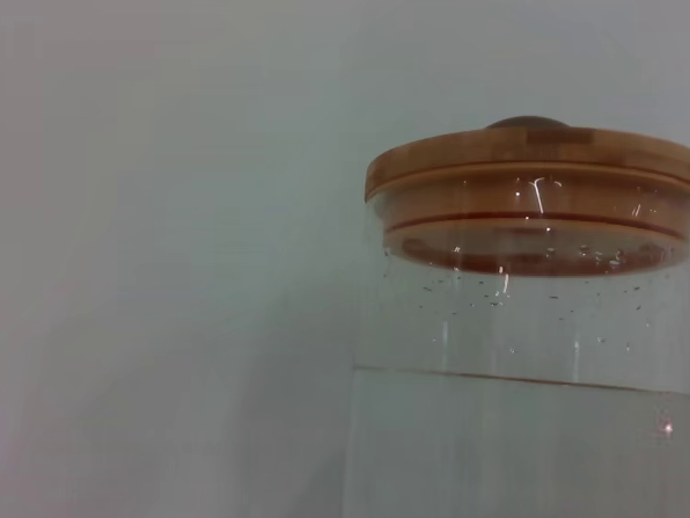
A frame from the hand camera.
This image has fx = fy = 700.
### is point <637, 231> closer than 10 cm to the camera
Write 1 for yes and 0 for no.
0

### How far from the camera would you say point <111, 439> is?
Estimated at 38.0 cm.

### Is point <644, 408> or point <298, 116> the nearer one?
Point <644, 408> is the nearer one.

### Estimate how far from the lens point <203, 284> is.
About 40.4 cm.

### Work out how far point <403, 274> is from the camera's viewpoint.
Approximately 29.4 cm.

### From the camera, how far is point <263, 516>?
Close to 38.7 cm.

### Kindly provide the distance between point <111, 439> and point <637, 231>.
My estimate is 28.2 cm.

